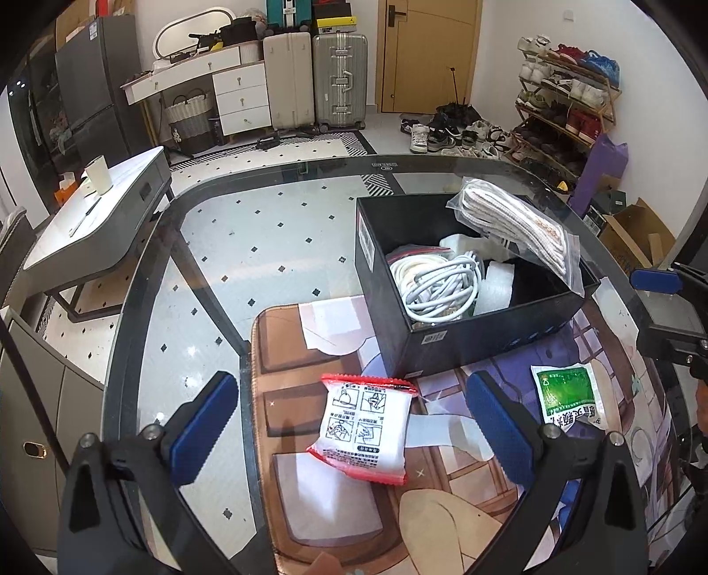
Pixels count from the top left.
camera-nearest of the spot at (442, 134) and the spot at (483, 339): spot at (483, 339)
the spot at (579, 324) depth (centimetres): 21
the spot at (218, 317) distance to camera (centimetres): 22
the spot at (547, 363) distance from the spot at (483, 339) (centimetres): 10
depth at the spot at (400, 395) (centimetres): 15
the spot at (138, 410) depth (centimetres): 17
camera range to the spot at (547, 363) (centimetres): 18
Euclidean the spot at (579, 324)–the spot at (400, 395) (centimetres): 21
